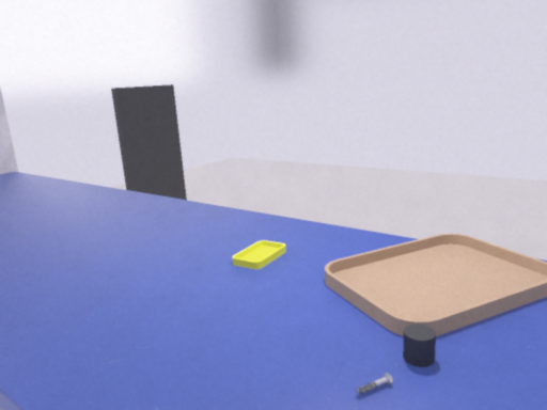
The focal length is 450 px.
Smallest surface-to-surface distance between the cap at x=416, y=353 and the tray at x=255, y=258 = 284 mm
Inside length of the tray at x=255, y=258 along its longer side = 81 mm
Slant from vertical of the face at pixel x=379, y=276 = 90 degrees
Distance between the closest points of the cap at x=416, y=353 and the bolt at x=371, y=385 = 35 mm
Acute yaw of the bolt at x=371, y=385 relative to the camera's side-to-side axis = 26 degrees
